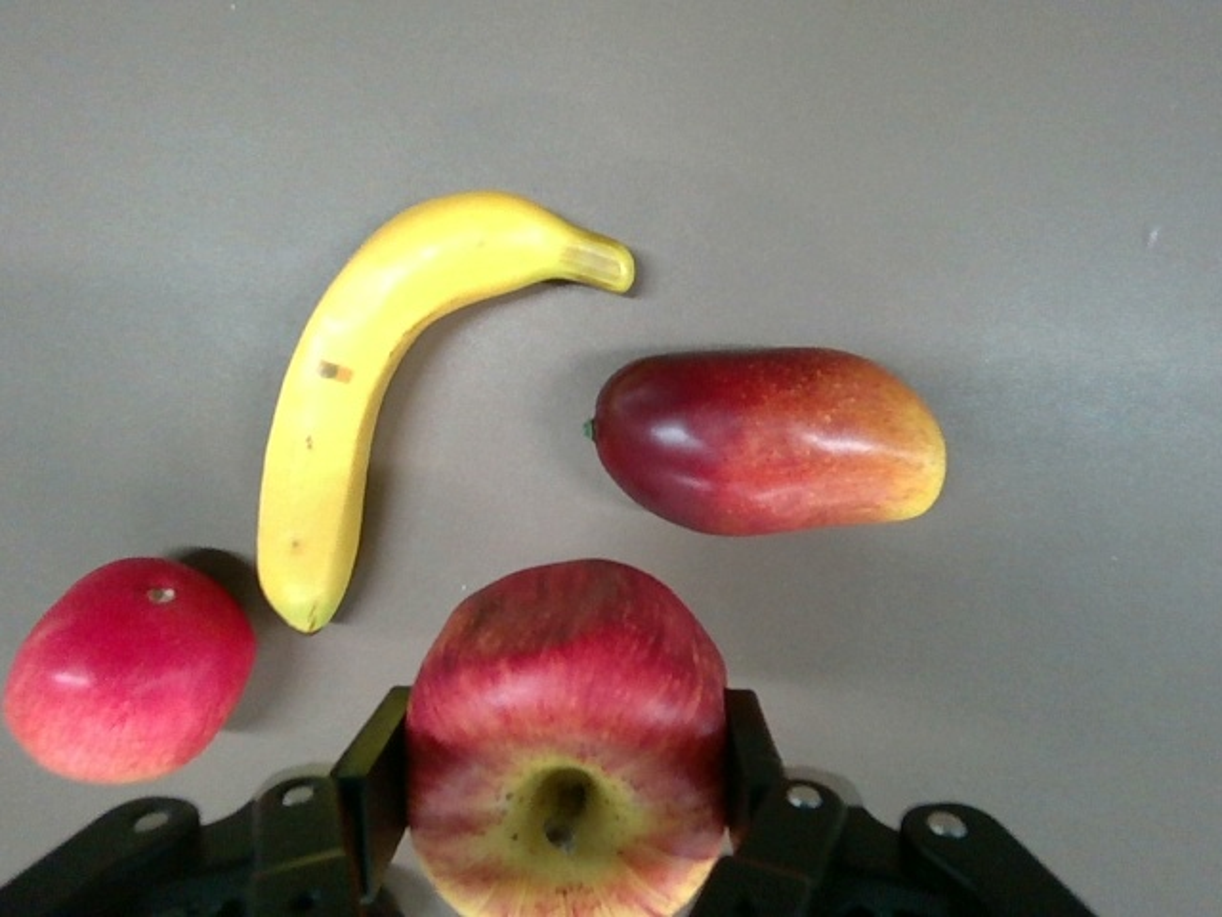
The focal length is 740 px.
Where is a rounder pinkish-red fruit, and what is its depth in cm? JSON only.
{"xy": [126, 669], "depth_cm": 24.7}
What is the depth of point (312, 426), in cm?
25.8
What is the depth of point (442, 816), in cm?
13.4
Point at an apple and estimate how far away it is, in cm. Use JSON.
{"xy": [564, 734], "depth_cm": 13.1}
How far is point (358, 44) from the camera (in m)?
0.274
